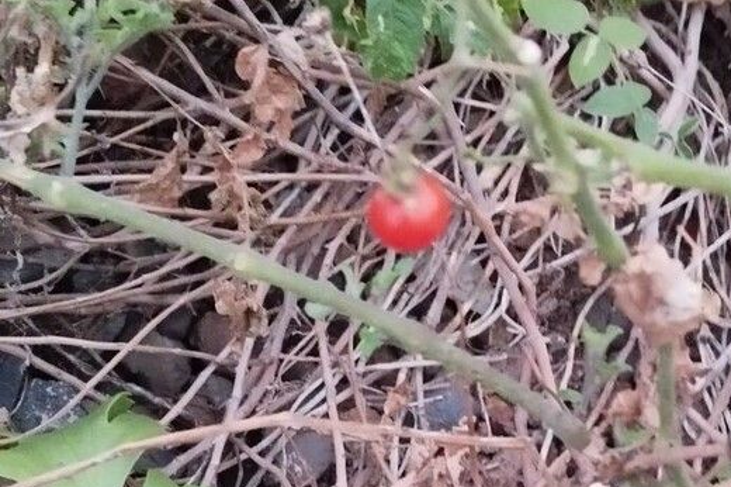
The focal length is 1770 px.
Input: Determine whether the small red tomato fruit @ column 409, row 214 or the dried curled leaf @ column 269, row 92 is closer to the camera.
Output: small red tomato fruit
Input: Estimate how far the gray pebble @ column 44, row 404 lies from the small red tomato fruit @ column 409, row 214 in the physical scene. Report lengths in cm.
Output: 18.3
Input: What width must the gripper clear to close on the gray pebble @ column 44, row 404? Report lengths in cm.
Output: 1.4
Input: Planning a pinch grasp on the dried curled leaf @ column 269, row 92: how wide is it? Report lengths in cm.
Output: 1.3
Input: How distant is the small green leaflet @ column 394, row 28 from the dried curled leaf @ column 269, row 92? Report lengths in cm.
Output: 3.8
Input: Ignore everything else; how wide is the small red tomato fruit @ column 409, row 214? Report lengths in cm.
Output: 1.5
